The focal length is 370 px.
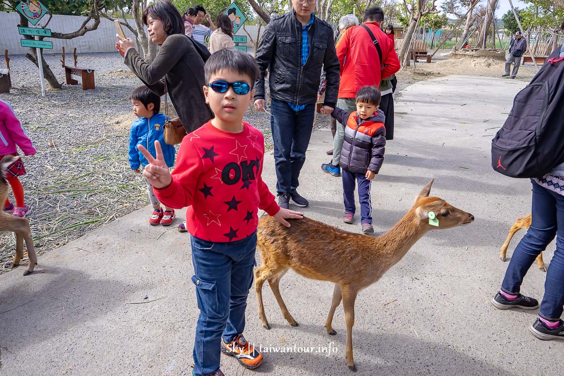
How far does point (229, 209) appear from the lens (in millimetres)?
1905

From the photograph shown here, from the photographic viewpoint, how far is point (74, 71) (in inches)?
466

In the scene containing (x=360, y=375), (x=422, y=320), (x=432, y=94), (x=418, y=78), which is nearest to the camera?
(x=360, y=375)

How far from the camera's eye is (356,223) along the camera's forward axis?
4258 mm

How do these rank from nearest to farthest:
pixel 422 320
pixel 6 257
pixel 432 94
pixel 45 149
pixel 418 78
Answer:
pixel 422 320 → pixel 6 257 → pixel 45 149 → pixel 432 94 → pixel 418 78

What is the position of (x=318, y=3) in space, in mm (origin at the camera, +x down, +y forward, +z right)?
(-4931, 9781, 986)

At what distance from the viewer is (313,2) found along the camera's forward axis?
149 inches

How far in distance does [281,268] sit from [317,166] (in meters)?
3.51

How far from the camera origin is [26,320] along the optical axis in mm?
2705

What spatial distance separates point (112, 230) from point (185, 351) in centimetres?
204

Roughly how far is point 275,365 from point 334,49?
3.39 meters

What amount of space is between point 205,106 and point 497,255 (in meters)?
3.25

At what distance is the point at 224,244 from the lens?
193cm

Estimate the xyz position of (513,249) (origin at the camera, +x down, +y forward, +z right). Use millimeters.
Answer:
(648, 3836, 2426)

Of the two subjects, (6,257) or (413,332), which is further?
(6,257)

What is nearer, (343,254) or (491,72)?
(343,254)

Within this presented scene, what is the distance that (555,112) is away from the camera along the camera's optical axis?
7.49 feet

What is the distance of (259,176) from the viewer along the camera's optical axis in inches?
83.9

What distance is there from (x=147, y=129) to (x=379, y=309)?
2.86 metres

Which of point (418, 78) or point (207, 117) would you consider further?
point (418, 78)

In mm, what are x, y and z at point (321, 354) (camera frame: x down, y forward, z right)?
(1146, 2523, 271)

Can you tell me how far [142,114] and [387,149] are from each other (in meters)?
4.65

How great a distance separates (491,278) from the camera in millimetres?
3379
